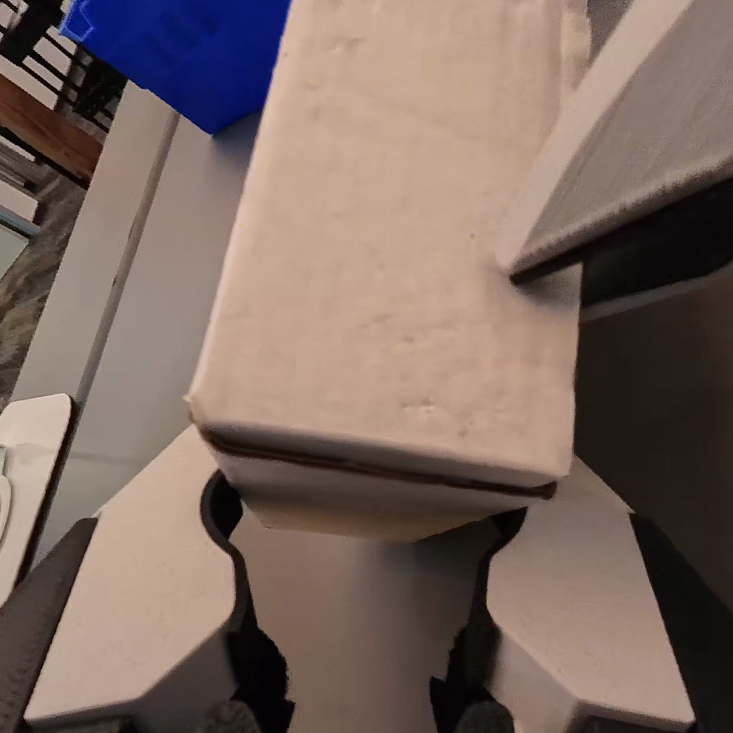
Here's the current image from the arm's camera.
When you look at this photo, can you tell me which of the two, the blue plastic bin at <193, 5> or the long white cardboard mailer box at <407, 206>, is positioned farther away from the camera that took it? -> blue plastic bin
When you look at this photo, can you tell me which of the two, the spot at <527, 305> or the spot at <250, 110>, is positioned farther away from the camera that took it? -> spot at <250, 110>
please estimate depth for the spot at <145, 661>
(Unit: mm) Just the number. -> 61
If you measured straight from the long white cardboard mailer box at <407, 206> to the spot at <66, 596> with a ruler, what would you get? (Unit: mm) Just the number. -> 77
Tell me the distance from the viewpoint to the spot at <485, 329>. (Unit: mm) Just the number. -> 71
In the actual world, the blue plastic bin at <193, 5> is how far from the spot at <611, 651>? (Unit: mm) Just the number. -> 359
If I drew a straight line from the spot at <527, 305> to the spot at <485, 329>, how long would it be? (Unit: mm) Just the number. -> 7
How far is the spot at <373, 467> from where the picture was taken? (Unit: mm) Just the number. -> 70
